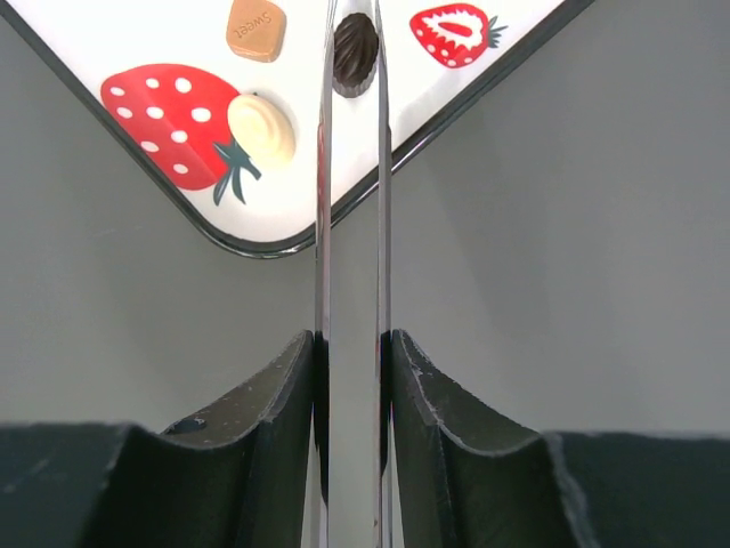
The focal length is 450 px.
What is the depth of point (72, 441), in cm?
3.3
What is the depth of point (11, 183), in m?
0.237
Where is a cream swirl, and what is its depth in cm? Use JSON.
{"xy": [259, 126], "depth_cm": 22.1}
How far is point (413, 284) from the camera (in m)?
0.242
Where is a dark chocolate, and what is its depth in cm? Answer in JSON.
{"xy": [356, 37], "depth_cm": 16.7}
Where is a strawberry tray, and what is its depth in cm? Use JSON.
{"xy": [165, 88], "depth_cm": 22.4}
